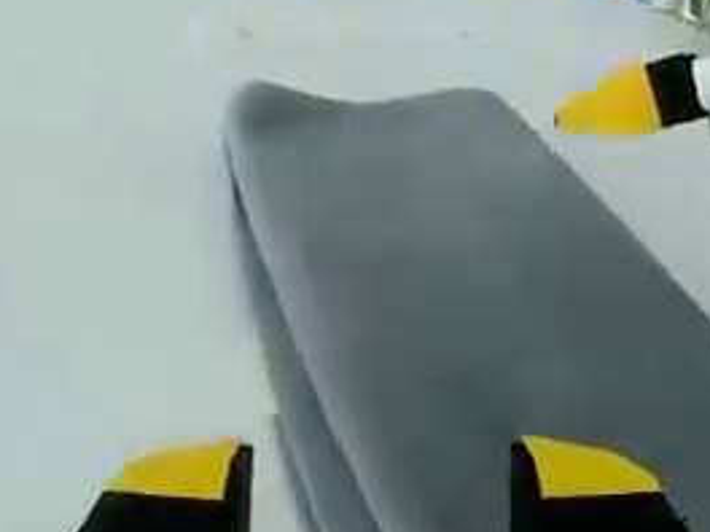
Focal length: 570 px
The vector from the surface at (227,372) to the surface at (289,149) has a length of 14 centimeters.
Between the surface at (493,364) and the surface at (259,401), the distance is 9 centimeters.
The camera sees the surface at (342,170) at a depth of 29 centimeters.
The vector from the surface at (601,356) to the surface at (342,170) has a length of 15 centimeters.
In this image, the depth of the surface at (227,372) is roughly 20 centimeters.
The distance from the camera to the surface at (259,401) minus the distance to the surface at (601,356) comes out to -3 centimeters.
